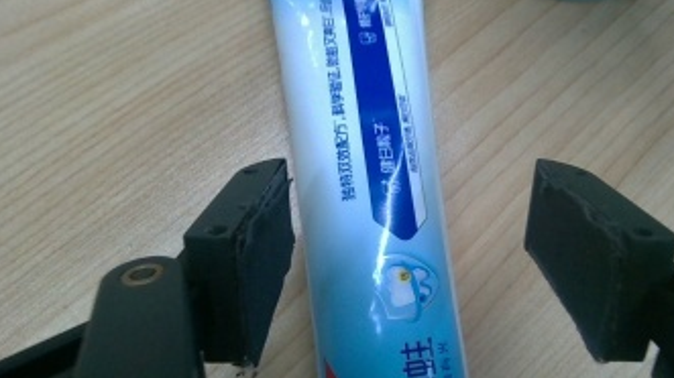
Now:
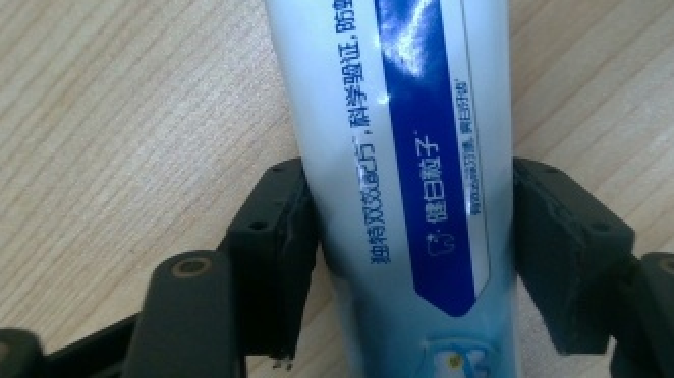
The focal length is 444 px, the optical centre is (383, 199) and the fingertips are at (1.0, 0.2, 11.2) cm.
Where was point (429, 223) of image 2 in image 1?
[383, 173]
